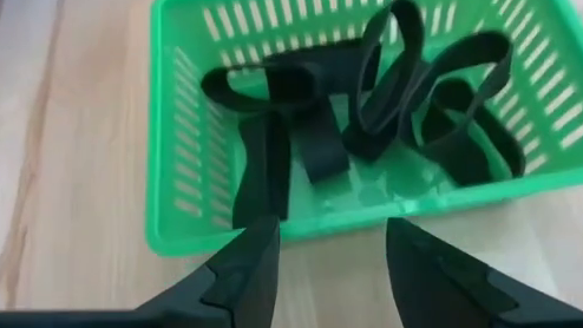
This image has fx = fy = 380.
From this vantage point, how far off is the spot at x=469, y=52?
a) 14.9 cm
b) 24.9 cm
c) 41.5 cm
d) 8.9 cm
a

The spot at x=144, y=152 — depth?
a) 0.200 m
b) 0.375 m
a

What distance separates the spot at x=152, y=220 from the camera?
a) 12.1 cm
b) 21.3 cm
a

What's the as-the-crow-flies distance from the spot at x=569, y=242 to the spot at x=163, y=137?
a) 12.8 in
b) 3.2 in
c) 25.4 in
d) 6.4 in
d

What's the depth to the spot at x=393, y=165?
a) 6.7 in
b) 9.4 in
a

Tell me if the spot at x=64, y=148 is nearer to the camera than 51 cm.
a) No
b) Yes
b

